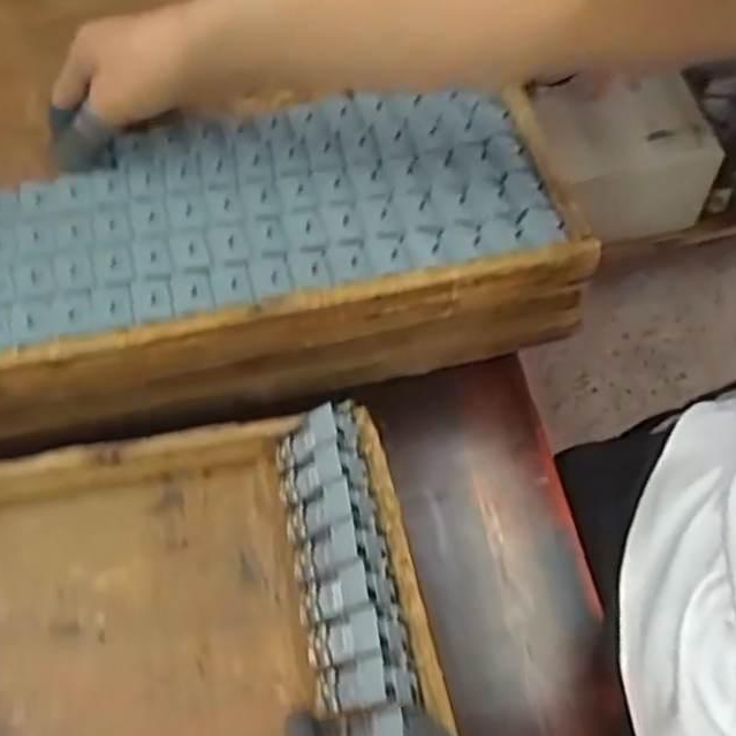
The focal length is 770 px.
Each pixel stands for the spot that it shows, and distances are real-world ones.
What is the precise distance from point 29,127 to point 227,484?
0.305m

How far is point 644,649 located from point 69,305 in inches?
14.22

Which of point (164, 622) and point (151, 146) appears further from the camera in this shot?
point (151, 146)

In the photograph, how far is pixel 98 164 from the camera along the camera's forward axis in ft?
1.650

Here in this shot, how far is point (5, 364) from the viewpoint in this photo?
0.420 m

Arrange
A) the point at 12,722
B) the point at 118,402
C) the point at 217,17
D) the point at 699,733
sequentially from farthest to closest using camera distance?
1. the point at 118,402
2. the point at 217,17
3. the point at 12,722
4. the point at 699,733

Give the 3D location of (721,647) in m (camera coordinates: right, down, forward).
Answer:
(0.153, 0.123, 0.336)

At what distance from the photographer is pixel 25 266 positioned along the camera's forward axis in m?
0.455

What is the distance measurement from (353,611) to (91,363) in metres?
0.200

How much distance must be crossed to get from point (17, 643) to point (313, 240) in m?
0.287

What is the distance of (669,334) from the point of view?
138.5cm

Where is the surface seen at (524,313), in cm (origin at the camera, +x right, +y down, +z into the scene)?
(10.1, -3.4, 51.1)

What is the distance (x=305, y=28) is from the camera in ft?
1.409

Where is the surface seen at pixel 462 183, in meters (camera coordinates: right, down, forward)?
(0.059, -0.115, 0.501)

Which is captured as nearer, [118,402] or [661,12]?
[661,12]

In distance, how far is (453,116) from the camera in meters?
0.536

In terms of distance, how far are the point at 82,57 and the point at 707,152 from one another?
3.255 feet

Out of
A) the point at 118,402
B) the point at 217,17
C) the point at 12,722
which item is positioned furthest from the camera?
the point at 118,402

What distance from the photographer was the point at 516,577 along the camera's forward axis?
46.7 centimetres

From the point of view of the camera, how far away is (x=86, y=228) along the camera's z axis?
475mm

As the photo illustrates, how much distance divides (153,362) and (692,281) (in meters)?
1.205

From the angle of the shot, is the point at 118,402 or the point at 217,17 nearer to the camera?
the point at 217,17

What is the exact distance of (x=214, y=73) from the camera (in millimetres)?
451
